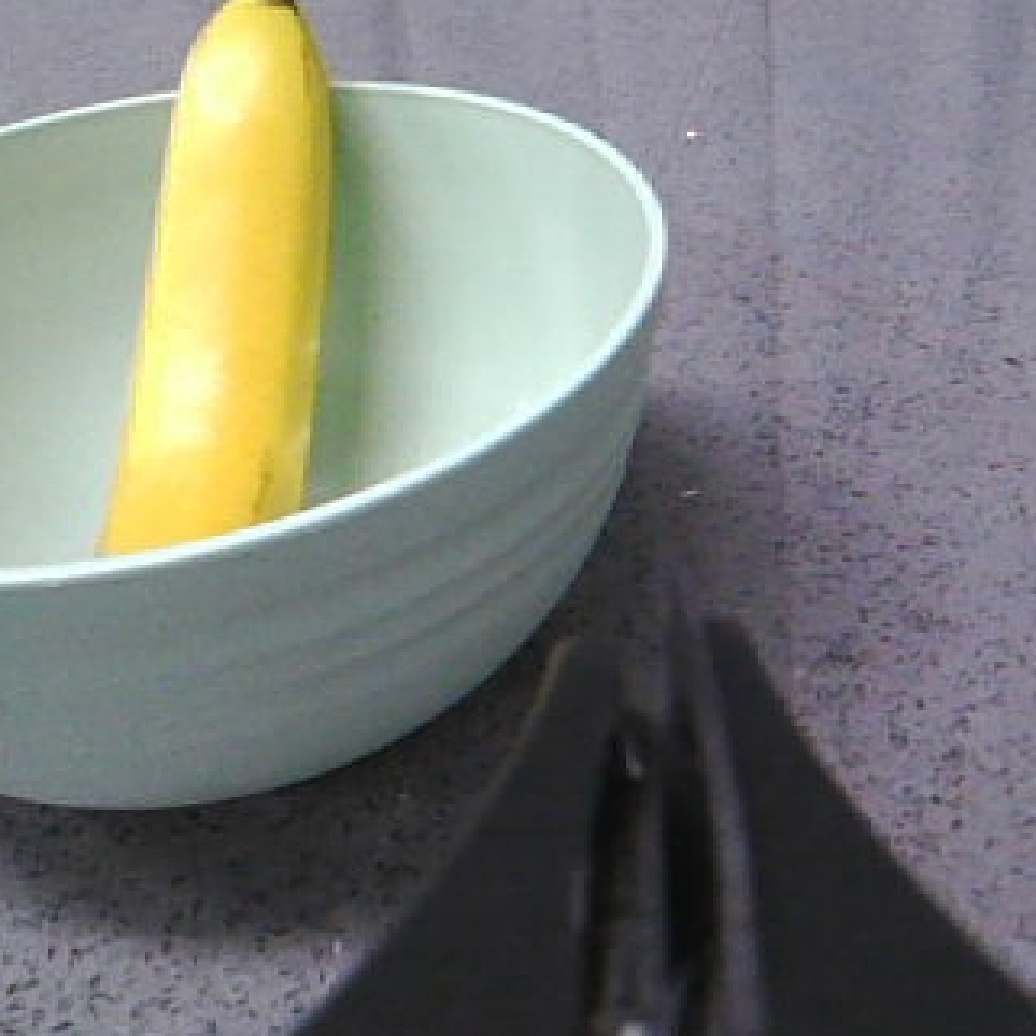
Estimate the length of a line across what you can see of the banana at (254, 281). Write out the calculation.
Real span: about 4.0 cm
Opposite edges: (150, 264), (325, 294)
Apparent span = sqrt((325 - 150)^2 + (294 - 264)^2) = 178 px
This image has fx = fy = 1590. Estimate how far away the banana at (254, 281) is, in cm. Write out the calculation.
Distance = focal length * real span / apparent span = 1590 * 4.0 / 178 = 35.7 cm
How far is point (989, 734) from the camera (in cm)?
33.1
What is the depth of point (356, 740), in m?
0.288
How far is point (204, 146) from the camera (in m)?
0.367
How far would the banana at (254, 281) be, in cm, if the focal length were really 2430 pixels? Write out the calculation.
Distance = focal length * real span / apparent span = 2430 * 4.0 / 178 = 54.6 cm
